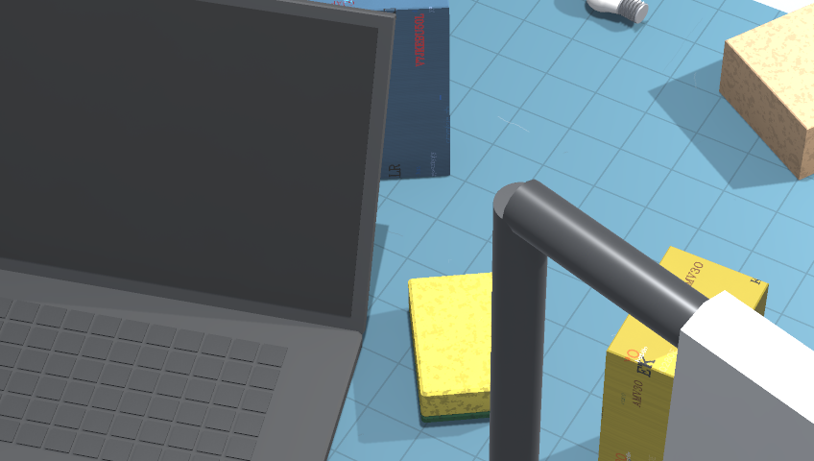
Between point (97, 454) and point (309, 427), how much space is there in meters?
0.135

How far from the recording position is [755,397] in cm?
97.5

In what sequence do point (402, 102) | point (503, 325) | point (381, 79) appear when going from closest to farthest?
point (503, 325) → point (381, 79) → point (402, 102)

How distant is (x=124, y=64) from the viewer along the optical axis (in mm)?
1549

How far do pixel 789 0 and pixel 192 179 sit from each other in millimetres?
1275

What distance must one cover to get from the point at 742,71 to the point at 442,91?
0.223m

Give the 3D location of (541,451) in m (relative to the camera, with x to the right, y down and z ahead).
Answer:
(0.086, 0.141, 1.528)

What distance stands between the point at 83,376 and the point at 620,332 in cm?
38.1

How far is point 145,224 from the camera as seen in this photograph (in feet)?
5.199

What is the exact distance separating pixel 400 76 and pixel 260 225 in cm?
14.0

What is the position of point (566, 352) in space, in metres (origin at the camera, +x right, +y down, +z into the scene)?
(0.105, 0.081, 1.580)

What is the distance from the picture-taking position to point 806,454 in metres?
0.972

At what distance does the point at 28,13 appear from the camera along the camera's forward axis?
1.551 m

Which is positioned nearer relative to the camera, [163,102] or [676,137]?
[163,102]

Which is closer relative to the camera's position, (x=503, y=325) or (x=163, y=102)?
(x=503, y=325)

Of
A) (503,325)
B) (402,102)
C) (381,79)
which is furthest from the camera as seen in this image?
(402,102)

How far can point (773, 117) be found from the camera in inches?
65.82

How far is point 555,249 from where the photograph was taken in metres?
1.029

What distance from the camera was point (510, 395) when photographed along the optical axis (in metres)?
1.138

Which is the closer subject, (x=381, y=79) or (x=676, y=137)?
(x=381, y=79)

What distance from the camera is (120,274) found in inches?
63.02

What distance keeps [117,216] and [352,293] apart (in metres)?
0.165

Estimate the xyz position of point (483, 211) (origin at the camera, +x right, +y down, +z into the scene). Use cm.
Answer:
(5.3, -1.3, 166.1)
